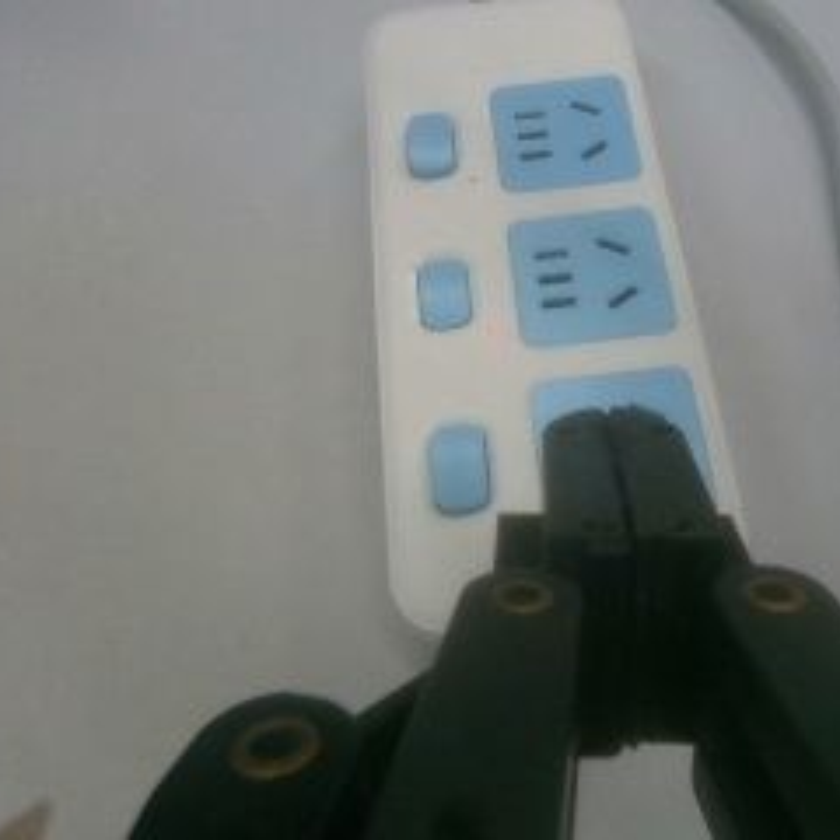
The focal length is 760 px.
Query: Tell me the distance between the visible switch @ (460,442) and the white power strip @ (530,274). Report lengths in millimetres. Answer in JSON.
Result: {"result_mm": 43}
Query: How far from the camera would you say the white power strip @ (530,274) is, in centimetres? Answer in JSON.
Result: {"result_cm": 17.1}
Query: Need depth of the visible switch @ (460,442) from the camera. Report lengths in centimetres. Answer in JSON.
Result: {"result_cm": 15.5}
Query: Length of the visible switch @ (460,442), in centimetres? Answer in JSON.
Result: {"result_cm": 1.9}
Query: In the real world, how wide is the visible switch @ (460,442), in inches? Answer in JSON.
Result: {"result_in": 0.4}
